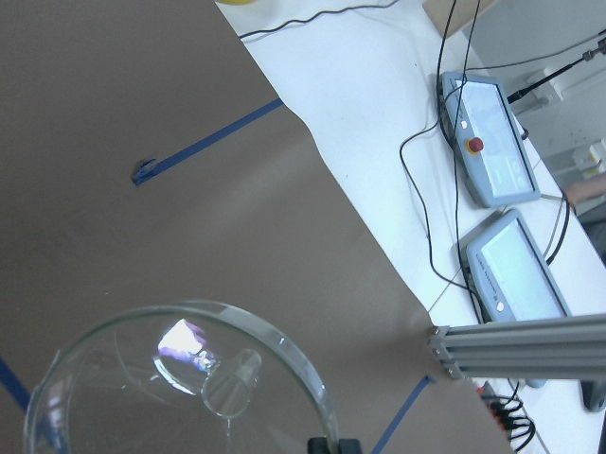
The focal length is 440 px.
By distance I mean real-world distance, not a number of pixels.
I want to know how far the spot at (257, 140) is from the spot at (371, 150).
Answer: about 30.8 cm
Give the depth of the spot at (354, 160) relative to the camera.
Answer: about 75.0 cm
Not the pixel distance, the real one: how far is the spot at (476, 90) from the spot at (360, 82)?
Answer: about 30.6 cm
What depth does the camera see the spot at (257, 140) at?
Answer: about 52.6 cm
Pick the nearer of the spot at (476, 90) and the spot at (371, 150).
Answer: the spot at (371, 150)
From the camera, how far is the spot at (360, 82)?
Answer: about 80.6 cm
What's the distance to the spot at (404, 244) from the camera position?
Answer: about 76.3 cm
